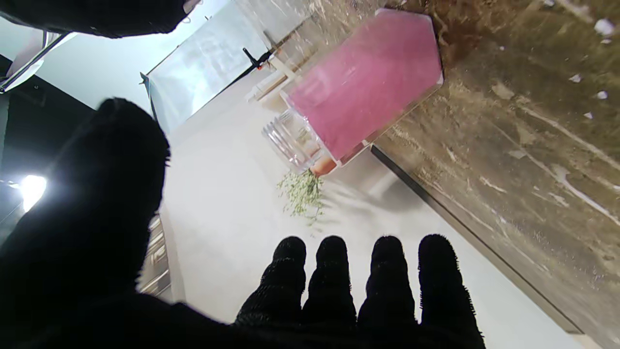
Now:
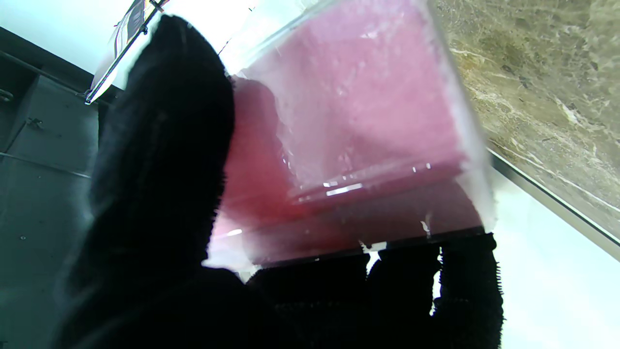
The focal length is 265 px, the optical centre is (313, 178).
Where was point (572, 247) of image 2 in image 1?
[464, 258]
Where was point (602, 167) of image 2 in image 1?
[472, 195]
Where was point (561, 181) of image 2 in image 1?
[452, 204]
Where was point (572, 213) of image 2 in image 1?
[465, 230]
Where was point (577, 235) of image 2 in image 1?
[468, 249]
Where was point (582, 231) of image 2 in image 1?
[472, 246]
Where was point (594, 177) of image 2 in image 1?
[469, 201]
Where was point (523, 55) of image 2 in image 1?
[416, 110]
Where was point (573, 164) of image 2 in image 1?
[456, 191]
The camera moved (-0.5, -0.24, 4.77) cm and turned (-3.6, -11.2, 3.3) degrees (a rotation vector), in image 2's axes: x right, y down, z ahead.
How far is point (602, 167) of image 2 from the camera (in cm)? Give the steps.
Same point in image 1: (472, 195)
Lens distortion: too large to triangulate
Depth ≈ 22.8 cm
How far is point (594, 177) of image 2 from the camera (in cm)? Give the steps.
Same point in image 1: (469, 201)
Lens distortion: too large to triangulate
Depth ≈ 24.8 cm
